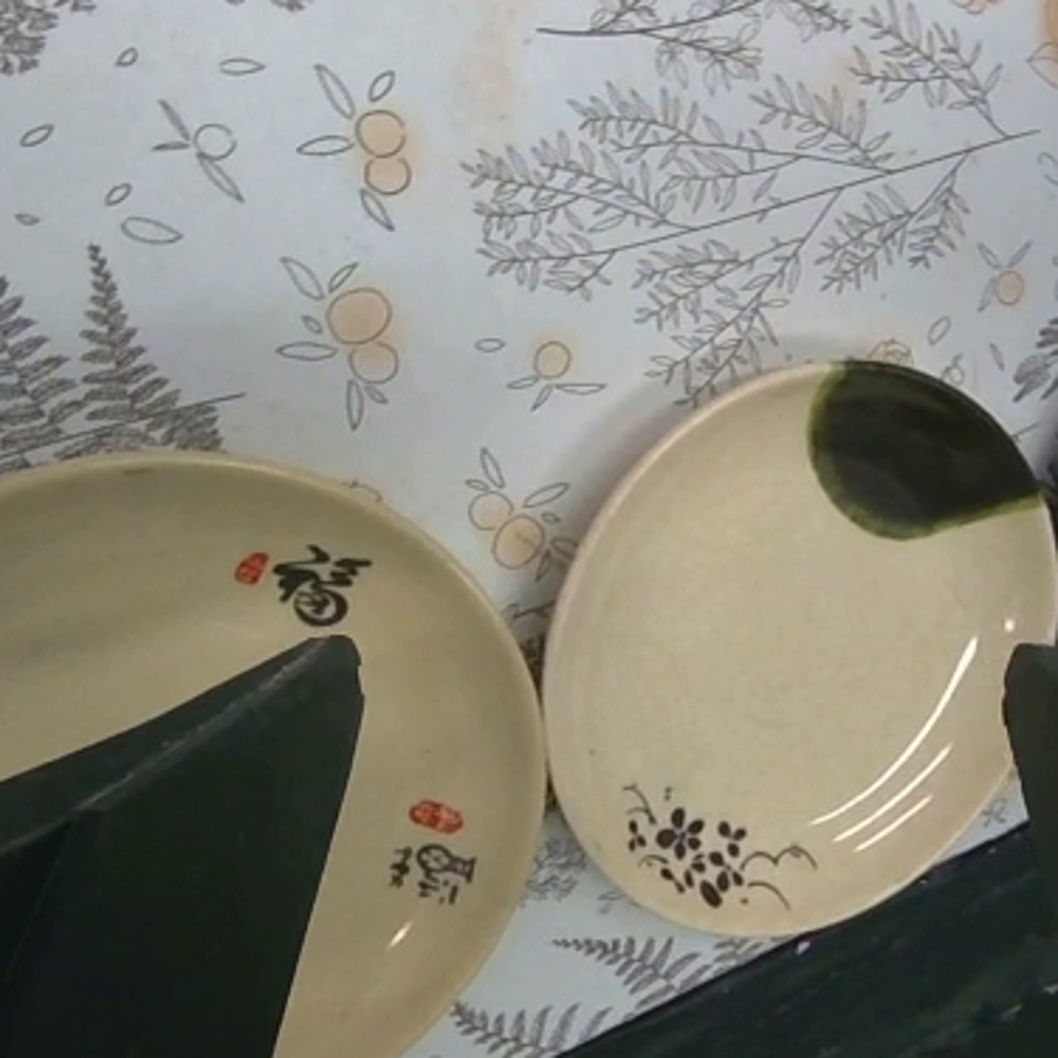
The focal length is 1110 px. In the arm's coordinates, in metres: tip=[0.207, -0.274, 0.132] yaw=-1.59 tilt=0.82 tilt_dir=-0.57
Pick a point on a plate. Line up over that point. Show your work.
Plate: pixel (799, 602)
Spot straight below the gripper: (442, 526)
Error right in the picture ≈ 0.092 m
Error up in the picture ≈ -0.027 m
Picture right, in the arm's axes = (cos(yaw), sin(yaw)) = (cos(-1.59), sin(-1.59)) = (-0.019, -1.000)
Picture up, in the arm's axes = (-sin(yaw), cos(yaw)) = (1.000, -0.019)
Move = error right × picture right + error up × picture up = 0.092 × (-0.019, -1.000) + (-0.027) × (1.000, -0.019) = (-0.029, -0.091) m
Target = tip + move = (0.207, -0.274) + (-0.029, -0.091) = (0.178, -0.365) m
Length of the move = √((-0.029)² + (-0.091)²) = 0.096 m
Already lined up (within 0.02 m)? 0.096 ≥ 0.02, so no
